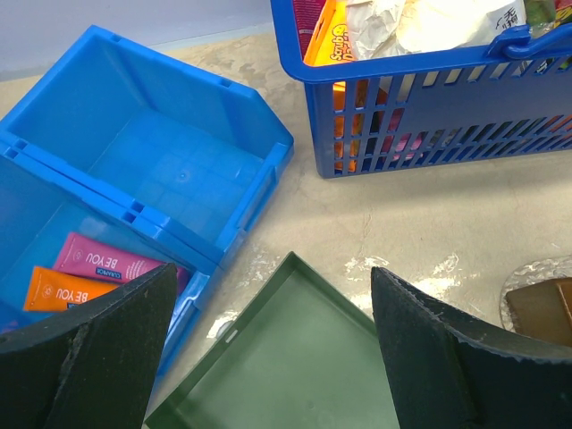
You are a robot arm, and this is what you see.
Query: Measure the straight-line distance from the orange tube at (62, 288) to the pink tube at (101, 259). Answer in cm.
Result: 4.7 cm
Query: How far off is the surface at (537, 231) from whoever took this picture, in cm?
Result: 37.4 cm
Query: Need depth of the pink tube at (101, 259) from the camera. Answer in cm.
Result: 36.1 cm
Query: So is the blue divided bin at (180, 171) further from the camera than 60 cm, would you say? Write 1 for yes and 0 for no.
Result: 0
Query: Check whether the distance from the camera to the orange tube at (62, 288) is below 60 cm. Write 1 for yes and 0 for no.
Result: 1
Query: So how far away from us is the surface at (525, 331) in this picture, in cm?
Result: 32.0 cm
